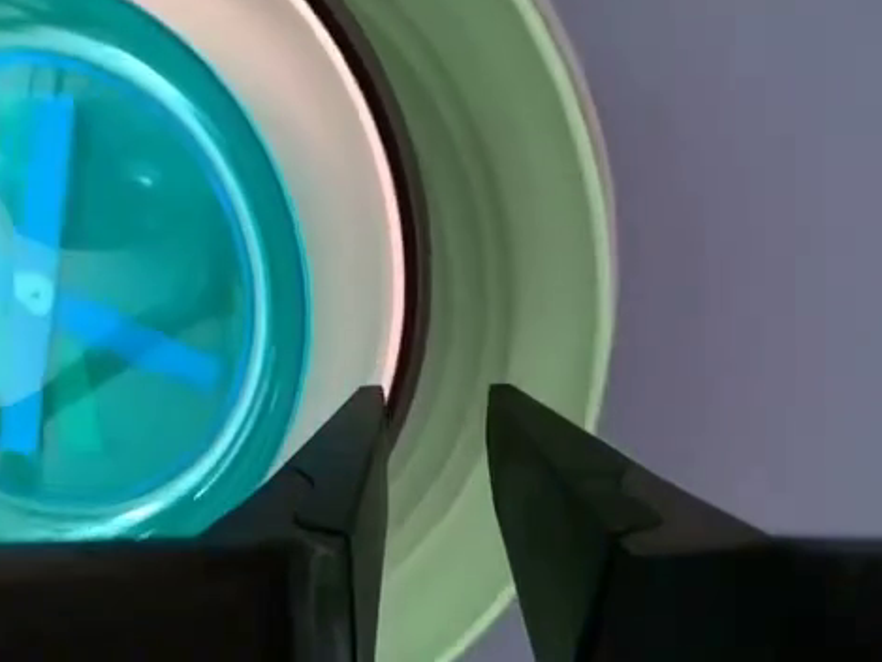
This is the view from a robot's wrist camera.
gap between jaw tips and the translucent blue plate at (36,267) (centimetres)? The distance from the fingertips to the translucent blue plate at (36,267) is 13 cm.
